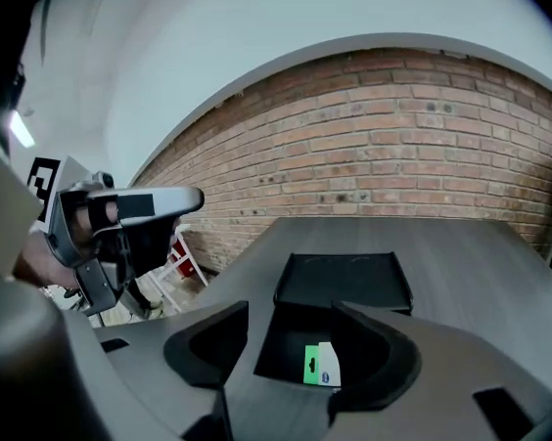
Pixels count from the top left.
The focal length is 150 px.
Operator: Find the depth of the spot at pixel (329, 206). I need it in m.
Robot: 0.657 metres.
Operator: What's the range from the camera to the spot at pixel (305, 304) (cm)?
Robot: 22.5 centimetres.
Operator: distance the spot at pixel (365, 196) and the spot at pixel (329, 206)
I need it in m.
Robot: 0.169 metres.
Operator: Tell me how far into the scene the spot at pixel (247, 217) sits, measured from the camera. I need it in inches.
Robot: 37.2 inches.
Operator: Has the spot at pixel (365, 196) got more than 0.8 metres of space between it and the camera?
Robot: Nope.
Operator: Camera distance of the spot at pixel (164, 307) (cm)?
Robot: 134.6 centimetres.
